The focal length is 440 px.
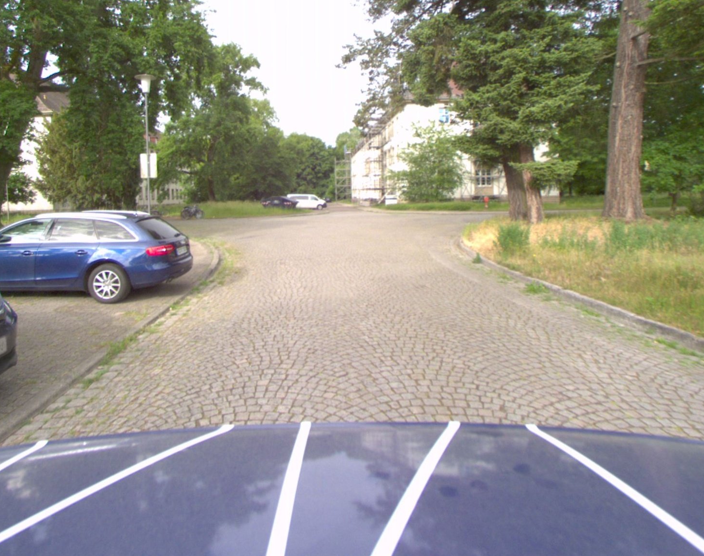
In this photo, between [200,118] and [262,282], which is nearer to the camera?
[262,282]

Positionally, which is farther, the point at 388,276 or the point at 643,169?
the point at 643,169

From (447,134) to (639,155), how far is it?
31.7m

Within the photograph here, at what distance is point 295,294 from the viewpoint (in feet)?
26.1

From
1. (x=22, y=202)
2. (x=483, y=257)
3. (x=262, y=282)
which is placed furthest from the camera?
(x=22, y=202)

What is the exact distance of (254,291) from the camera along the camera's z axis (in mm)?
8274

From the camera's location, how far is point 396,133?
54769 mm

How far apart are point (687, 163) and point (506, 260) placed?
8.82 m

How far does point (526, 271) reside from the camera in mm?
9230

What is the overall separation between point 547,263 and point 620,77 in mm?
8447

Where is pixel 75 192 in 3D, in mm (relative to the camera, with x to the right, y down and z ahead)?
(-24917, -7476, 36388)

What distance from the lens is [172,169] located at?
2003 inches

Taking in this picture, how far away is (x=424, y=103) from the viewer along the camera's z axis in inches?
596

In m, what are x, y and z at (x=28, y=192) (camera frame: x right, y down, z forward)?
(-31.23, -7.94, 38.66)

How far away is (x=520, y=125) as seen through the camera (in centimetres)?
1354

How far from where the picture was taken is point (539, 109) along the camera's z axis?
12.8m

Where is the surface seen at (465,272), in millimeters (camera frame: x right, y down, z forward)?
(2421, -153, 10020)

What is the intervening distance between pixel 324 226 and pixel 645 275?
17529 millimetres

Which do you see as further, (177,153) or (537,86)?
(177,153)

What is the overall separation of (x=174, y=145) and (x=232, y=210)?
21329mm

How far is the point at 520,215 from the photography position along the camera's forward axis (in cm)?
1686

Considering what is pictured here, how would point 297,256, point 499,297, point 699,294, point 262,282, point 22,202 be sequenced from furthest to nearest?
1. point 22,202
2. point 297,256
3. point 262,282
4. point 499,297
5. point 699,294

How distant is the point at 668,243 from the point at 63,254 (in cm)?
1152
